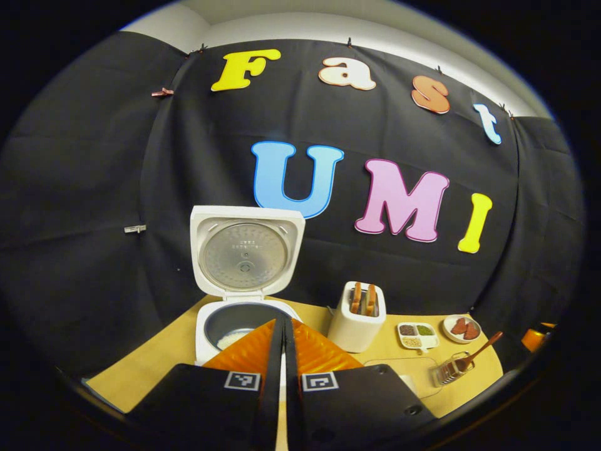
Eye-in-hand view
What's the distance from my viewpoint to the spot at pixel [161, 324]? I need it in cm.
76.0 cm
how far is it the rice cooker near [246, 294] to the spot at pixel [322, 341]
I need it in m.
0.404 m
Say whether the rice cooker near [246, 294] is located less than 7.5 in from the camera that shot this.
no
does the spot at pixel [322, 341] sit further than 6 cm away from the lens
yes
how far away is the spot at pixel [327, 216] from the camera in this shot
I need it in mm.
716 mm
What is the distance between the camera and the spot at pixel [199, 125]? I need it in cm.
65.8 cm
